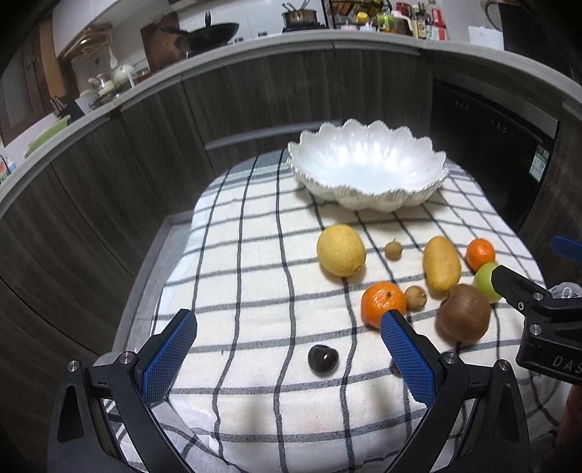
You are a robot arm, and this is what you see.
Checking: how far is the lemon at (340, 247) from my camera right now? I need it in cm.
It's roughly 23.1 cm from the lens.
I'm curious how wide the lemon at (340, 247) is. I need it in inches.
About 2.0 in.
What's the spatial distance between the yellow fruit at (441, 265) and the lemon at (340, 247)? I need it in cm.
They're about 12.1 cm apart.
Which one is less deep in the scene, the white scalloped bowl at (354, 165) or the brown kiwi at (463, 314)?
The brown kiwi is nearer the lens.
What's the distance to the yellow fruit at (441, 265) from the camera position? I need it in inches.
I'd say 8.2 in.
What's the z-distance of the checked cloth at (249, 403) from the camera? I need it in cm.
Close to 17.4 cm.
